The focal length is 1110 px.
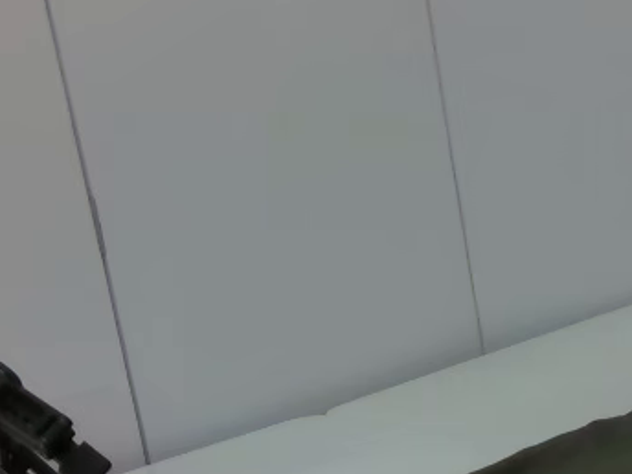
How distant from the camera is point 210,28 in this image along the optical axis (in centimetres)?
104.2

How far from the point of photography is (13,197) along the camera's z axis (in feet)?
3.085

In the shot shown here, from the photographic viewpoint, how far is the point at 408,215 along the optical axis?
1147mm

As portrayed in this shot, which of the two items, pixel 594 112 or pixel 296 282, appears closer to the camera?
pixel 296 282

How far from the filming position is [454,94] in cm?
118.3

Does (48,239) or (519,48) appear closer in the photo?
(48,239)

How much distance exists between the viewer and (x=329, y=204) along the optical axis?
109.8 centimetres

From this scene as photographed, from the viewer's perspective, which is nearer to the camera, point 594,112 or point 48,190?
point 48,190

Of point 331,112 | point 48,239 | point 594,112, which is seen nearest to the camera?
point 48,239

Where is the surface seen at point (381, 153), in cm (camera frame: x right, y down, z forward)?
(6.6, -8.4, 113.3)

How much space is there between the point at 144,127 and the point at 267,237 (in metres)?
0.154

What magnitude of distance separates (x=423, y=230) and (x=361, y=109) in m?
0.141

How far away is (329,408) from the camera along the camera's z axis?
3.535 feet

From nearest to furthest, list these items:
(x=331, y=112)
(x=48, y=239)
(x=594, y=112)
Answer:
(x=48, y=239) < (x=331, y=112) < (x=594, y=112)

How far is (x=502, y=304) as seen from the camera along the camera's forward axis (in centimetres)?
120.4

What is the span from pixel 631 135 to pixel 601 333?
0.927ft

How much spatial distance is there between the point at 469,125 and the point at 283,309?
0.980 feet

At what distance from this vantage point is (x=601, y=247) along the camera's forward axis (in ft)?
4.207

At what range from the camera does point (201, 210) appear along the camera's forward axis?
1.026 meters

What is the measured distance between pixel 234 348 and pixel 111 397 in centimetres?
12.5

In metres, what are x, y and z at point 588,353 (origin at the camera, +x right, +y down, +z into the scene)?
(0.263, 0.112, 1.061)

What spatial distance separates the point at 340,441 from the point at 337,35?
42.1 cm

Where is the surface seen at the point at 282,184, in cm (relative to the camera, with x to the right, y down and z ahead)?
(-3.2, -5.0, 107.1)
